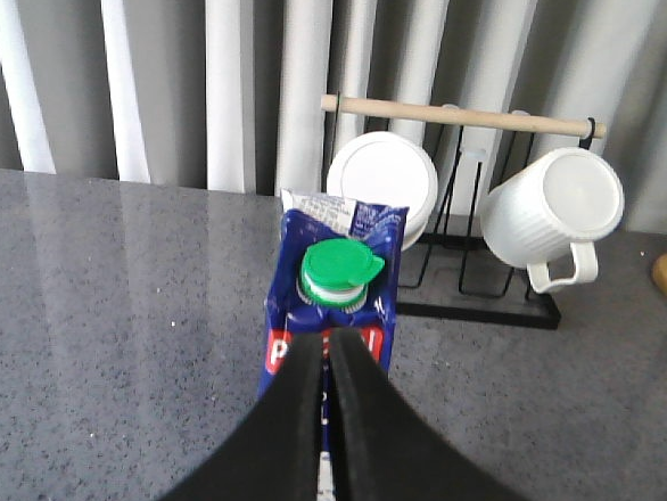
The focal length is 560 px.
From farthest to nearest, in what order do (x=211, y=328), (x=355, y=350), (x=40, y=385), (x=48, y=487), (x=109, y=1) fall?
(x=109, y=1) → (x=211, y=328) → (x=40, y=385) → (x=48, y=487) → (x=355, y=350)

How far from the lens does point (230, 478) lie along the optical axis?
6.7 cm

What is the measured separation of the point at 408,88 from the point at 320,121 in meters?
0.103

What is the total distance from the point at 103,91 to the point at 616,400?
0.618 meters

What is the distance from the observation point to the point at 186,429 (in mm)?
394

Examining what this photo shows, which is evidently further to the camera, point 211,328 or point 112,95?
point 112,95

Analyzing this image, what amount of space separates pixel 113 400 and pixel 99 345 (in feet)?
0.198

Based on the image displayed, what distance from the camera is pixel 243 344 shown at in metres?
0.468

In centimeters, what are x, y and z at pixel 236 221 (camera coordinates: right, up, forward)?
(-11.0, 3.3, 62.9)

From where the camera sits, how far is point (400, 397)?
8.5 centimetres

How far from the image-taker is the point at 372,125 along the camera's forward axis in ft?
1.955

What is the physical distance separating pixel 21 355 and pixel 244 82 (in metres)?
0.338

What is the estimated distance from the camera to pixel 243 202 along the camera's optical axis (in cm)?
66.7

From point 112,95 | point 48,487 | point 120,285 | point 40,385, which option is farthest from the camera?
point 112,95

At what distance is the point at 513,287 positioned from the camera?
1.830ft

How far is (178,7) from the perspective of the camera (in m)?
0.585

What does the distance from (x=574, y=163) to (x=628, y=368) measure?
190 mm

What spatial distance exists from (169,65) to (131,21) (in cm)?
5.9

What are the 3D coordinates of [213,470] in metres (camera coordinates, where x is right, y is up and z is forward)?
(-0.014, -0.026, 0.069)

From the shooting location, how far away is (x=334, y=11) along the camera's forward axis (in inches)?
22.27

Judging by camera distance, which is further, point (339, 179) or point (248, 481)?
point (339, 179)

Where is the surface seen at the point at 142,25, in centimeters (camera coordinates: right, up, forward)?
(-19.8, 23.3, 57.5)
